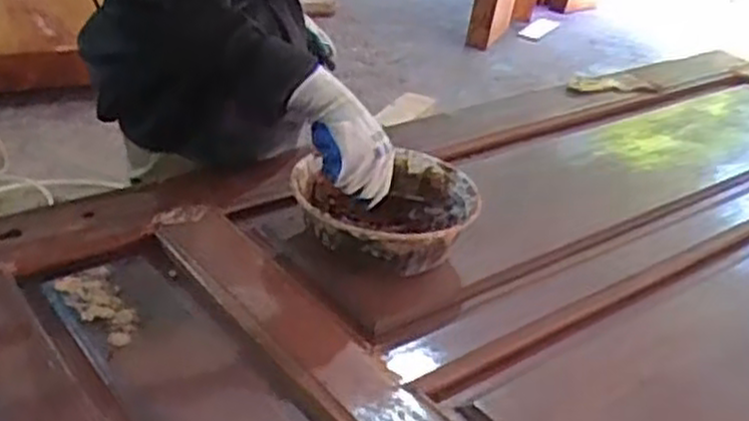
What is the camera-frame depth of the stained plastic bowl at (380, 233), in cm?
90.4
